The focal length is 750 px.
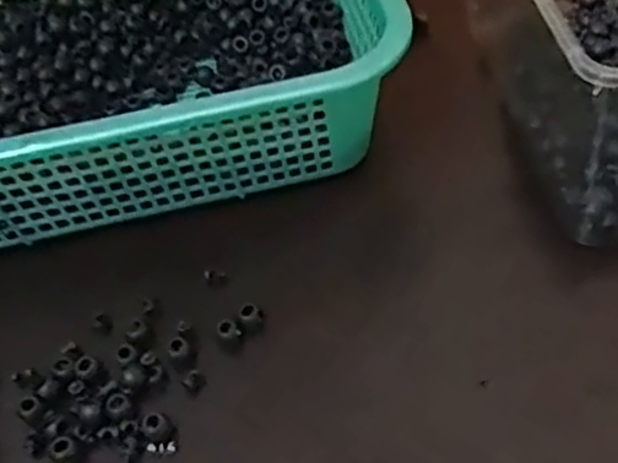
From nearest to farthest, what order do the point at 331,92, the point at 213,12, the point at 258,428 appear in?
the point at 258,428, the point at 331,92, the point at 213,12

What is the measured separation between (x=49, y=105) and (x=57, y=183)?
0.119m

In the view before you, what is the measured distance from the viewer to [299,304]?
0.460 m

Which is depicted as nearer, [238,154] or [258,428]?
[258,428]

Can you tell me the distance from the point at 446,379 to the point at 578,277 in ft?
0.383

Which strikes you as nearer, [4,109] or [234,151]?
[234,151]

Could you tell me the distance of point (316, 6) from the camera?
575 millimetres

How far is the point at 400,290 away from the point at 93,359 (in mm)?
184

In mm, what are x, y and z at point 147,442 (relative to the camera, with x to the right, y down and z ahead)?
(-85, 113, 396)

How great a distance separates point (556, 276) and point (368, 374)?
0.453 ft

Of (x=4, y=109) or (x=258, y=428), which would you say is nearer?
(x=258, y=428)

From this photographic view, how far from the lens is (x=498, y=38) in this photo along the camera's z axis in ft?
1.847

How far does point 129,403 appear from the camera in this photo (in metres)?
0.412

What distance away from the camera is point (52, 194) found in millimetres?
470

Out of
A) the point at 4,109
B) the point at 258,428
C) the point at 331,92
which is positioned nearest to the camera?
the point at 258,428

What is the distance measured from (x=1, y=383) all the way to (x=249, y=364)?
0.468ft

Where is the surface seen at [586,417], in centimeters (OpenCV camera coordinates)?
(14.9, 9.9, 37.8)

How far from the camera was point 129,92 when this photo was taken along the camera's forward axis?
588 millimetres

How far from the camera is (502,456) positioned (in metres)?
0.371

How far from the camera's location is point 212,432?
1.313ft

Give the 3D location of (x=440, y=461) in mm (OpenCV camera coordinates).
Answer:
(69, 121, 376)

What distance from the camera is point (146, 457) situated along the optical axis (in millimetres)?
393

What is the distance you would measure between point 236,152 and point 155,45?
18.3cm
